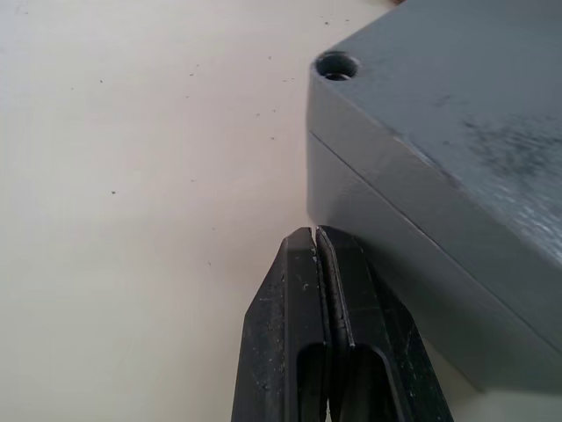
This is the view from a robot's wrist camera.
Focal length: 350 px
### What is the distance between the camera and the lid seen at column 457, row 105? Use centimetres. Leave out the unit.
6.0

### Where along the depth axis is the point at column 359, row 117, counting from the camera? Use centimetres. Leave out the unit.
6.1

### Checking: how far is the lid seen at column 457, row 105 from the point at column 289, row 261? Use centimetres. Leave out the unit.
4.4

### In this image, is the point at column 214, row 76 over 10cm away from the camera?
yep

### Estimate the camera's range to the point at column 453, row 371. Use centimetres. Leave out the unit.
8.6

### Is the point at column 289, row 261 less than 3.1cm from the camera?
nope

